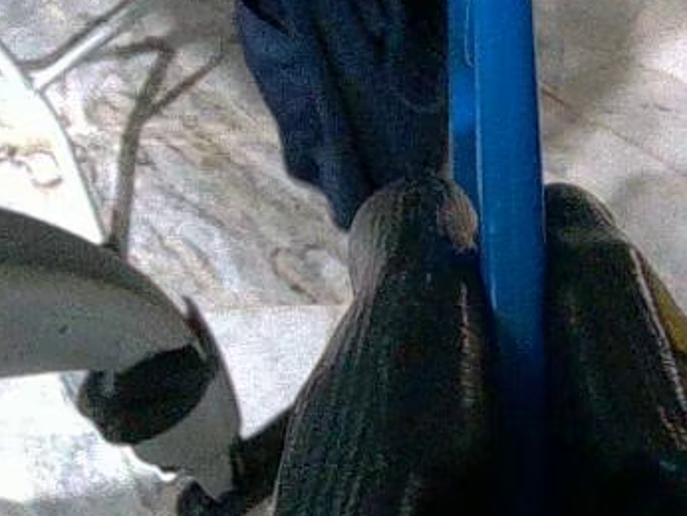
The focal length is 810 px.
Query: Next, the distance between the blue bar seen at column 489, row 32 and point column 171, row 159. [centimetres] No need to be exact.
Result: Approximately 109 cm
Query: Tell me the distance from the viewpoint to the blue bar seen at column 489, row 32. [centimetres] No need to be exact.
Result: Approximately 7 cm
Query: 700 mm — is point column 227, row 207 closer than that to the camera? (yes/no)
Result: No
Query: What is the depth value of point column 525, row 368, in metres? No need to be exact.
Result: Approximately 0.07 m
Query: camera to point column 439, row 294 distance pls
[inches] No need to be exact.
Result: Approximately 3 in
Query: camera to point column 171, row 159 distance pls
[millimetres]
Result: Approximately 1129 mm
